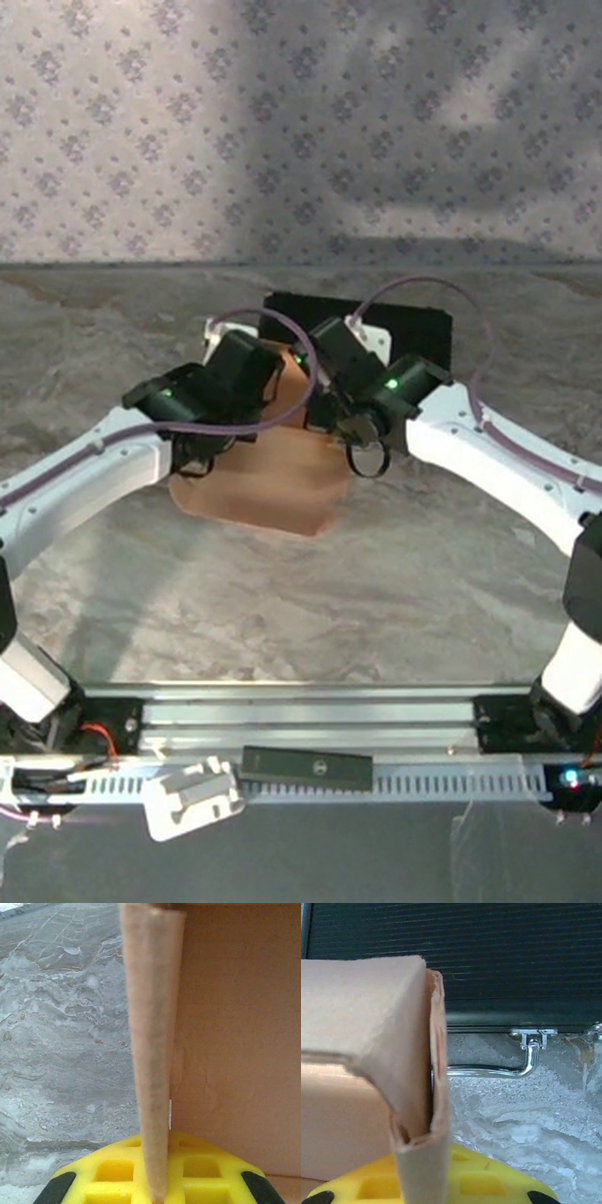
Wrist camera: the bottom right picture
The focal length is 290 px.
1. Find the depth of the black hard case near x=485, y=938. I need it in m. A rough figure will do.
around 0.21 meters
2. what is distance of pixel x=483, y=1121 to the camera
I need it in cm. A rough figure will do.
around 26 centimeters
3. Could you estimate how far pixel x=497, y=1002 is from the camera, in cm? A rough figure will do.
around 20 centimeters
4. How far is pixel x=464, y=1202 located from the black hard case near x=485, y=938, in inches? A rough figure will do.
around 7 inches
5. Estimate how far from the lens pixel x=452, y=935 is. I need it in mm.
around 215 millimeters
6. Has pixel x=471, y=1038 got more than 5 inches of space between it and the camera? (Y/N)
Y
